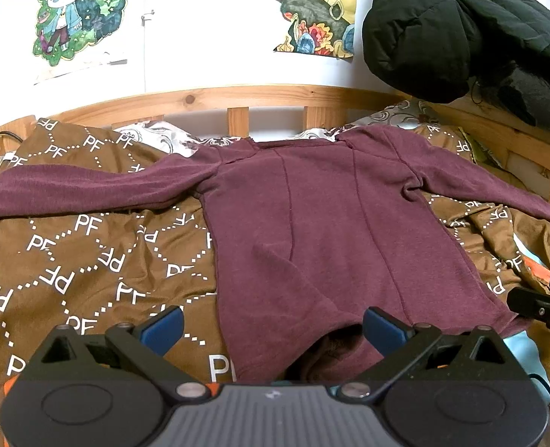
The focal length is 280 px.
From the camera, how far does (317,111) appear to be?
2.103 ft

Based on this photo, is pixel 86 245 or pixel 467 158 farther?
pixel 467 158

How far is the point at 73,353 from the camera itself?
0.064 metres

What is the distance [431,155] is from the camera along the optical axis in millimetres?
459

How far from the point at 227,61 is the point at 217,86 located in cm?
9.4

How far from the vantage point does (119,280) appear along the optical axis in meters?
0.256

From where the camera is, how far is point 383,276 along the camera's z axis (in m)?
0.295

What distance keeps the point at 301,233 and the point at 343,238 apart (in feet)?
0.180

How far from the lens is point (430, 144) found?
47.1 cm

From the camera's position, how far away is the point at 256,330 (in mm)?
215

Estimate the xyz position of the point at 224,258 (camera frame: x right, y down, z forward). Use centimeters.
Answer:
(-5.6, 3.8, 30.5)

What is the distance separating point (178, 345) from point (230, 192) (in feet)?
0.826

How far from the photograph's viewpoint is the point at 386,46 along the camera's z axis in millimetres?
418

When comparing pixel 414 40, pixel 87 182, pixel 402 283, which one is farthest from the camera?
pixel 414 40

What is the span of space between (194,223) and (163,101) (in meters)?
0.319

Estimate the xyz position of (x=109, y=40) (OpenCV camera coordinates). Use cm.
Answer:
(-36.9, -42.0, 44.9)

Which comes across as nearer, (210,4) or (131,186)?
(131,186)
